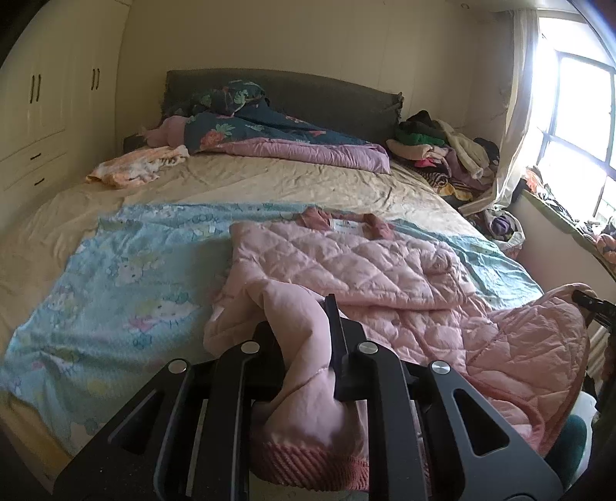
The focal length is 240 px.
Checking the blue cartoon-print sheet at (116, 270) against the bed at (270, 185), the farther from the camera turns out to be the bed.
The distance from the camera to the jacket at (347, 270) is 0.368 m.
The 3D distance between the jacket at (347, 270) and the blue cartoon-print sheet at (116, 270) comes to 0.443 m.
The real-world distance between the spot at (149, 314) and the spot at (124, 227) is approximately 0.294 m.
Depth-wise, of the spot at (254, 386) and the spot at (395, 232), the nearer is the spot at (254, 386).
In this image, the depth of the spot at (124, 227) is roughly 0.450 m.
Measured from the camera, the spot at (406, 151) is 1.697 m away.
